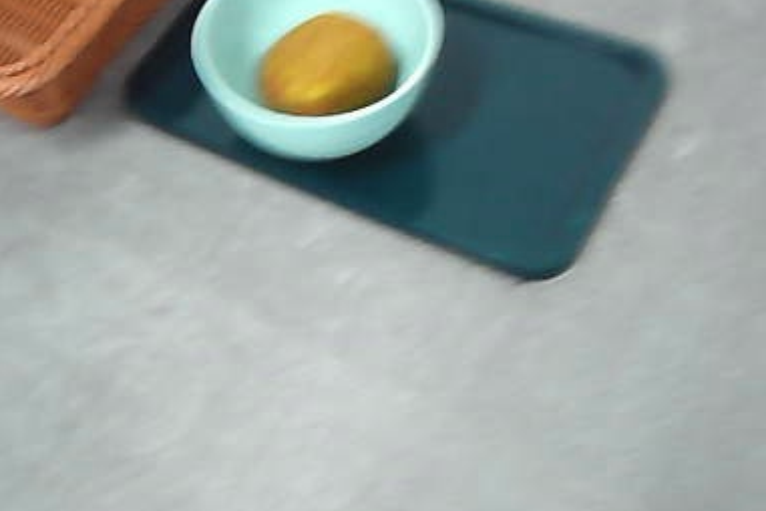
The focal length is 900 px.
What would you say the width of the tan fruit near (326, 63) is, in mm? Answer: 69
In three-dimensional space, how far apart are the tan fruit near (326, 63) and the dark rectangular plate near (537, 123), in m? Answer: 0.117
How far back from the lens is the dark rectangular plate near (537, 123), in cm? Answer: 47.8
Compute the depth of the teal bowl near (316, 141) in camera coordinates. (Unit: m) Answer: 0.446
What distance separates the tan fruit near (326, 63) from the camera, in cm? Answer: 45.3
